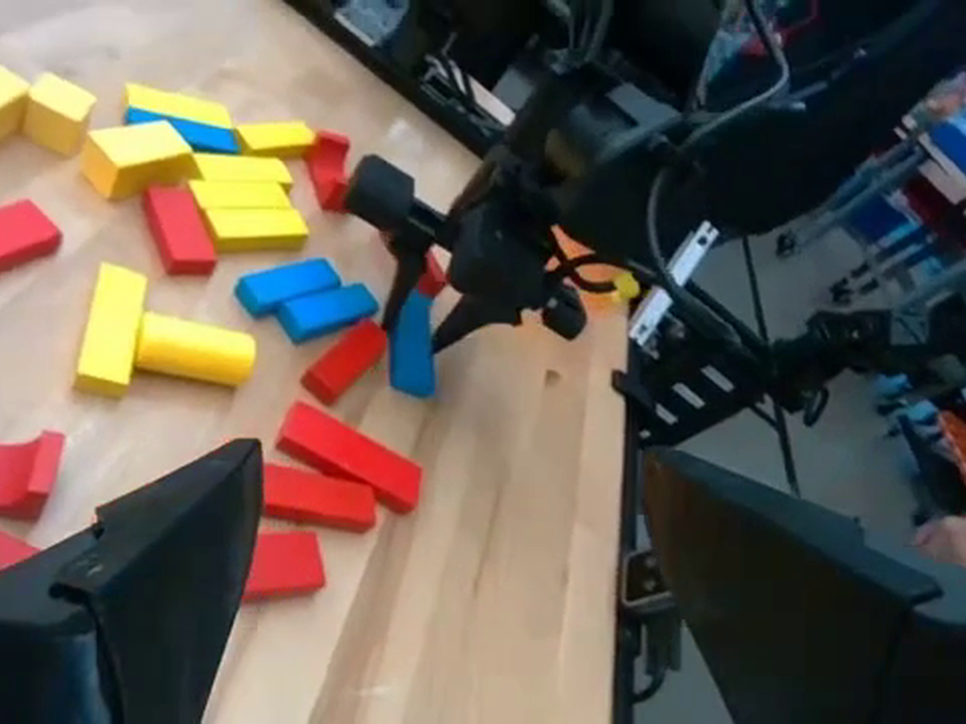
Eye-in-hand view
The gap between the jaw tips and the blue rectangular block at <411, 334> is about 37cm.
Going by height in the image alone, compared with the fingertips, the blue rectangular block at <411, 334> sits higher.
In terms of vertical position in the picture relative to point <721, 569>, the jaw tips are further up.
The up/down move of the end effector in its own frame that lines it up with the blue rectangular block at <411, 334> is 8cm down.
